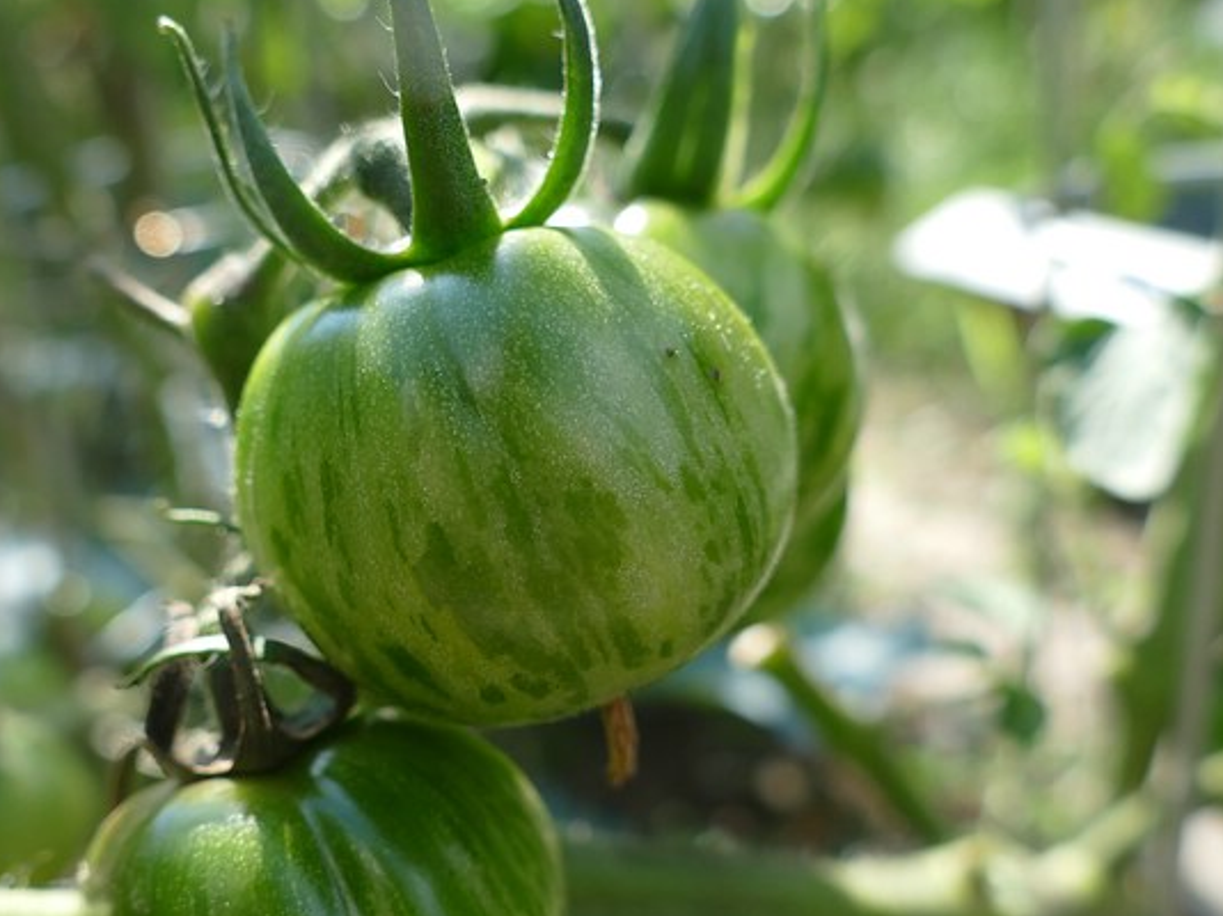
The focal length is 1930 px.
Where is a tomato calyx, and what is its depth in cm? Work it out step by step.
Position in the image: (424, 124)
Endpoints: (237, 202), (594, 37)
Span in pixels = √((594 − 237)² + (202 − 37)²) = 393 px
Actual span ≈ 2.7 cm
Depth = focal length × actual span / span in pixels = 1930 × 2.7 / 393 = 13.3 cm
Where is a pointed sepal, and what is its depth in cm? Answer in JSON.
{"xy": [576, 72], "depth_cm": 13.1}
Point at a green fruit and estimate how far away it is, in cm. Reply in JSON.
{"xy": [500, 413], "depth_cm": 12.5}
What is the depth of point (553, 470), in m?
0.124
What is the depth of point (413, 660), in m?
0.130
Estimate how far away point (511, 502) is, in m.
0.125
